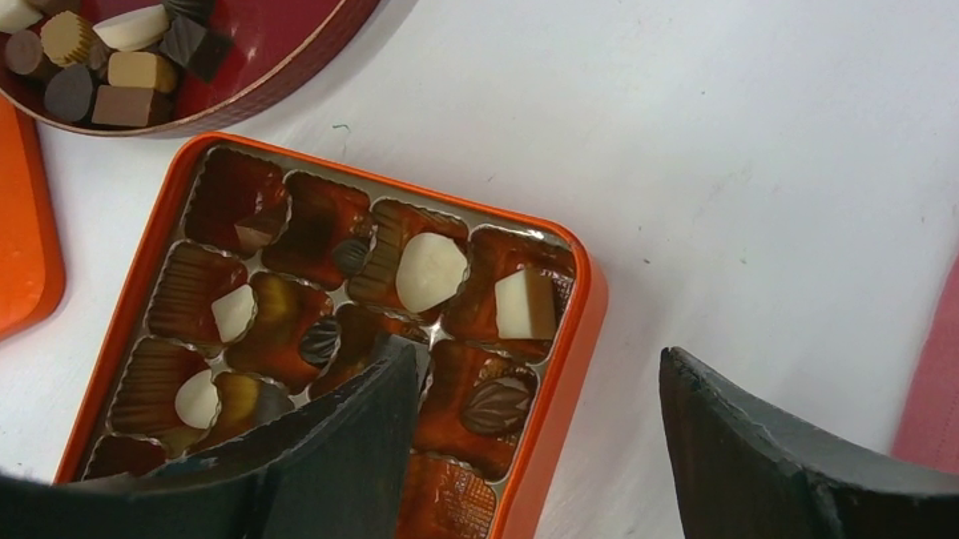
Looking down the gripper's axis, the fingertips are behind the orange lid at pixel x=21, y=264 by 0.132 meters.
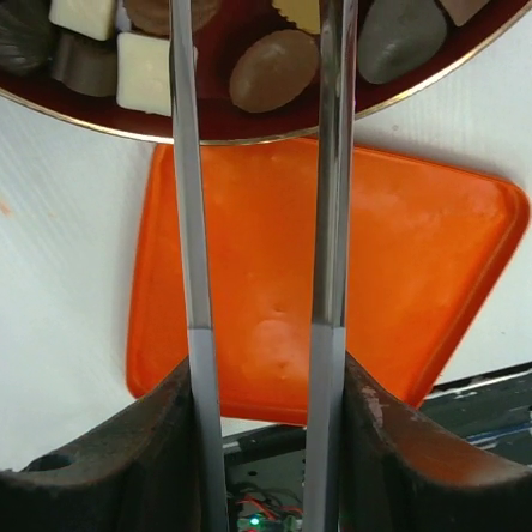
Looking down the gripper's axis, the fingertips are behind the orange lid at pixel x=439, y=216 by 0.111 meters.
